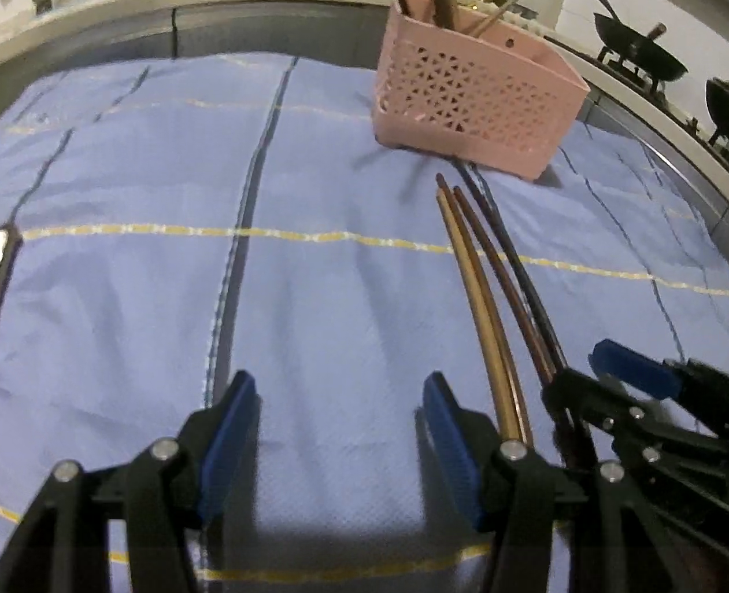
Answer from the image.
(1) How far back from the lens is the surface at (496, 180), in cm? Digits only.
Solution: 26.7
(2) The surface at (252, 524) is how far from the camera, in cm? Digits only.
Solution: 10.1
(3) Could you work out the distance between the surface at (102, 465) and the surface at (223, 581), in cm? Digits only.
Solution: 6.1
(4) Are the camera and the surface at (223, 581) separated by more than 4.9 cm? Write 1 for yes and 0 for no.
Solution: 1
